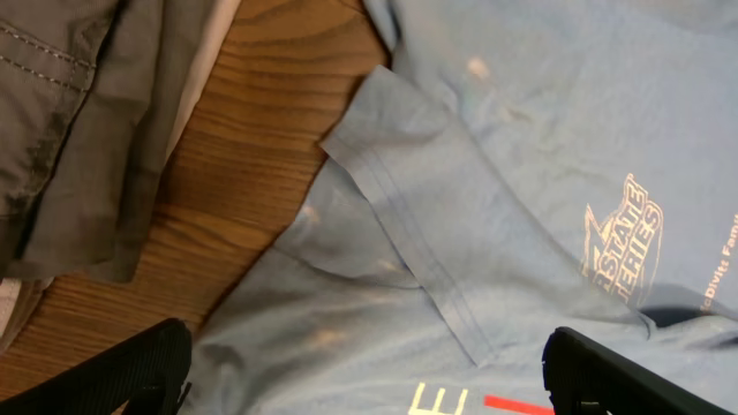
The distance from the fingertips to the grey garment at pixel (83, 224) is 10.9 cm.
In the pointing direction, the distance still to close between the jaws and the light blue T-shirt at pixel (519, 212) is 12.3 cm.
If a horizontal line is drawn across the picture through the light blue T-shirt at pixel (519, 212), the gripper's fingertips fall below it.
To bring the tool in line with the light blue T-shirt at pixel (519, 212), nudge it right.
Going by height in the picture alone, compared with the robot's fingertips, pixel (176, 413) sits lower.
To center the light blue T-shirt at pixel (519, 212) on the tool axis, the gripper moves 8.7 cm to the right and 2.5 cm down.
